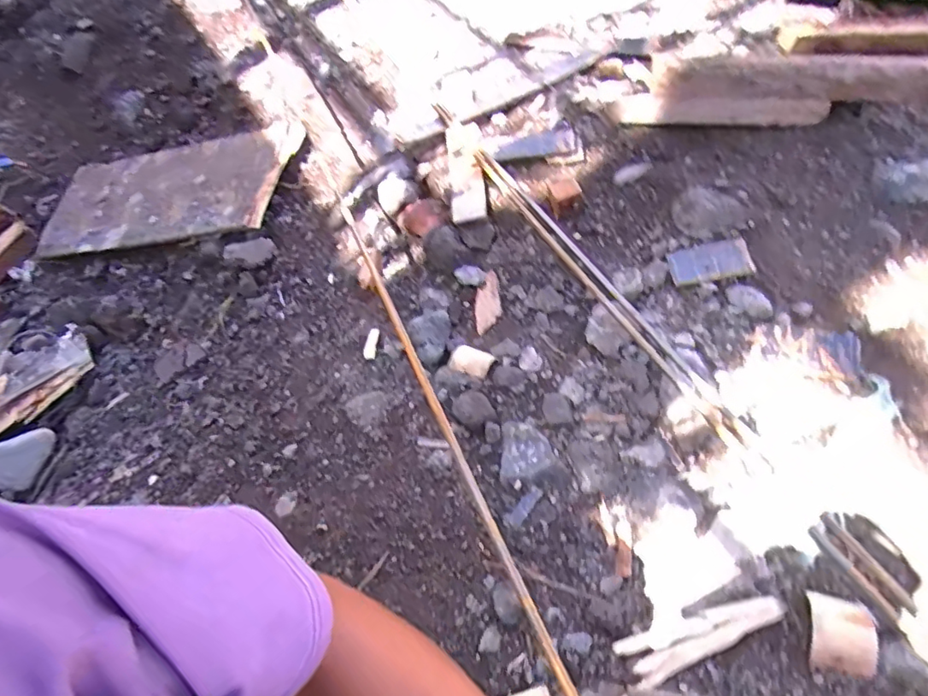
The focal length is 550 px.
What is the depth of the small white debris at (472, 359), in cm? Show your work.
Edge pixels: (450, 354), (490, 368)
Actual span ≈ 6.0 cm
Apparent span = √((490 − 450)² + (368 − 354)²) = 42 px
Distance = focal length × actual span / apparent span = 550 × 6.0 / 42 = 78.6 cm
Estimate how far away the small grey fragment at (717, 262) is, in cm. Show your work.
Edge pixels: (669, 270), (750, 255)
Actual span ≈ 12.0 cm
Apparent span = √((750 − 669)² + (270 − 255)²) = 82 px
Distance = focal length × actual span / apparent span = 550 × 12.0 / 82 = 80.5 cm
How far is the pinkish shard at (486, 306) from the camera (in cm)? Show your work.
Edge pixels: (491, 270), (479, 335)
Actual span ≈ 10.3 cm
Apparent span = √((491 − 479)² + (335 − 270)²) = 66 px
Distance = focal length × actual span / apparent span = 550 × 10.3 / 66 = 85.8 cm
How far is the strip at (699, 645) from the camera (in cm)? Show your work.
Edge pixels: (631, 671), (776, 598)
Actual span ≈ 16.4 cm
Apparent span = √((776 − 631)² + (671 − 598)²) = 162 px
Distance = focal length × actual span / apparent span = 550 × 16.4 / 162 = 55.7 cm
